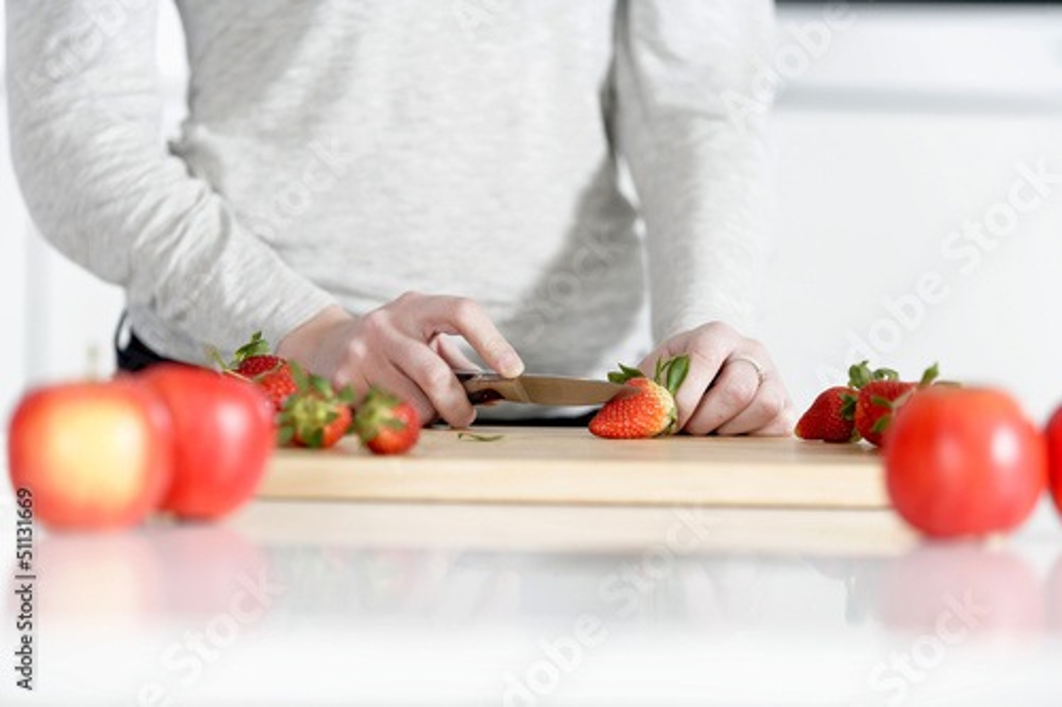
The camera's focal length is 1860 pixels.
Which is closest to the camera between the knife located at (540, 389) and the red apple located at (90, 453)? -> The red apple
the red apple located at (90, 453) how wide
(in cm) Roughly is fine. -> 7cm
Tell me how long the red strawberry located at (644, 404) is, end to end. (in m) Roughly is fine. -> 0.07m
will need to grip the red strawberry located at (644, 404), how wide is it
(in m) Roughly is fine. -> 0.05m
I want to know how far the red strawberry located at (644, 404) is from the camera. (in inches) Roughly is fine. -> 42in
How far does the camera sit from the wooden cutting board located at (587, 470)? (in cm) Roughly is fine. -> 90cm
